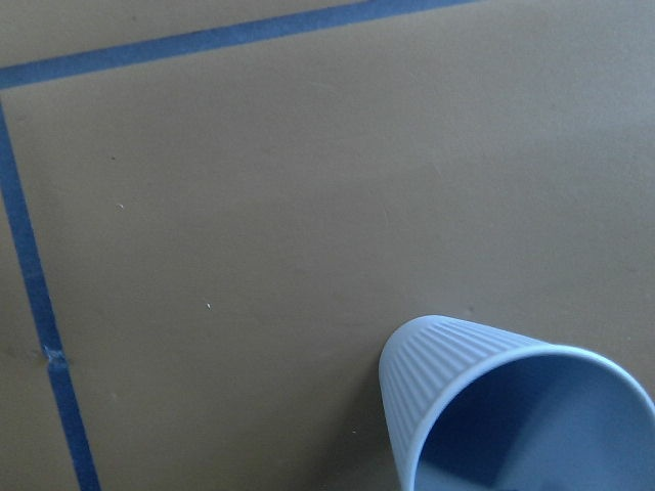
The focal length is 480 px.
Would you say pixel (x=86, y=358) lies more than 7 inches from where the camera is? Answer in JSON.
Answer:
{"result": true}
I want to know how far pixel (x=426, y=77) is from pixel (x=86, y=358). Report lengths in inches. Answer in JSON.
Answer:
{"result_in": 8.4}
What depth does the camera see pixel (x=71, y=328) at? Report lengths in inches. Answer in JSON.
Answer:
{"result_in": 8.8}
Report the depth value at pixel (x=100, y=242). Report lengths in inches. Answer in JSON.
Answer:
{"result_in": 8.8}
